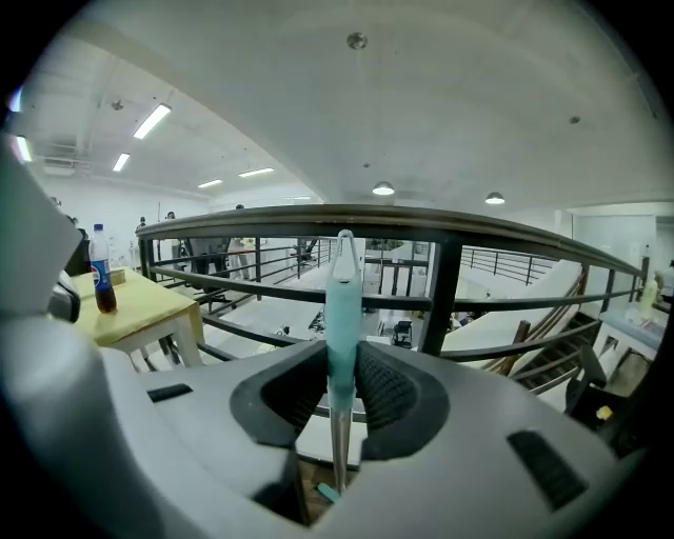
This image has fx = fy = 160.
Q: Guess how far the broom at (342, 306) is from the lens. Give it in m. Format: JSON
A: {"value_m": 0.094}
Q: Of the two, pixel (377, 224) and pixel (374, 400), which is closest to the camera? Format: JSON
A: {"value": "pixel (374, 400)"}
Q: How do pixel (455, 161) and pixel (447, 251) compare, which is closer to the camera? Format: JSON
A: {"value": "pixel (447, 251)"}
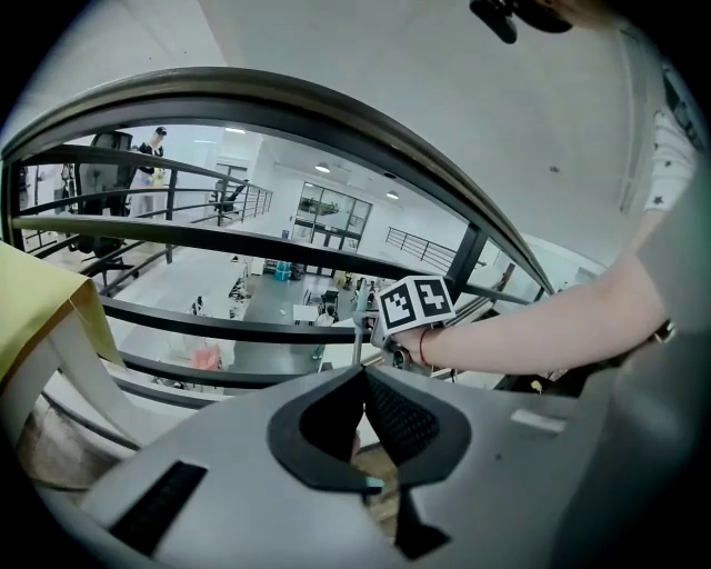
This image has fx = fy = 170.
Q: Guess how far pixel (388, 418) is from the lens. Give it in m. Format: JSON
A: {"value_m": 0.074}
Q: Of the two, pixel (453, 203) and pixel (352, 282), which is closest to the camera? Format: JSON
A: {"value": "pixel (453, 203)"}
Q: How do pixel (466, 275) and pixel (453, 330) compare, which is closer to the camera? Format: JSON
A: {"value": "pixel (453, 330)"}
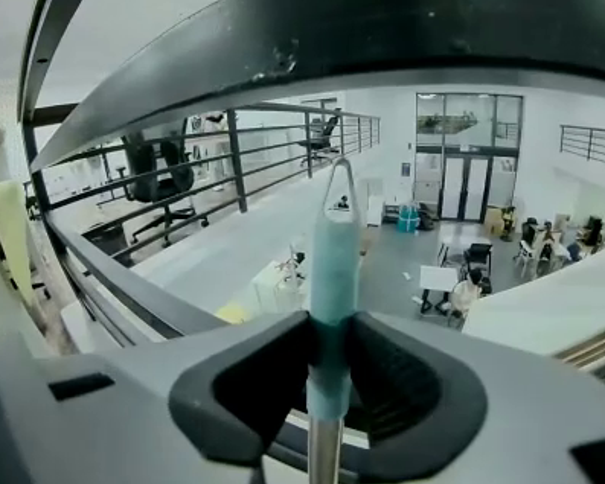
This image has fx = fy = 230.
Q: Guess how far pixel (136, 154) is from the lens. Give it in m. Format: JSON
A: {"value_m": 1.334}
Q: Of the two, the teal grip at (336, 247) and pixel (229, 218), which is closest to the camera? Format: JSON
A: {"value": "teal grip at (336, 247)"}
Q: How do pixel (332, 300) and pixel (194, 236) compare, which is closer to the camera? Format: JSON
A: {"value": "pixel (332, 300)"}
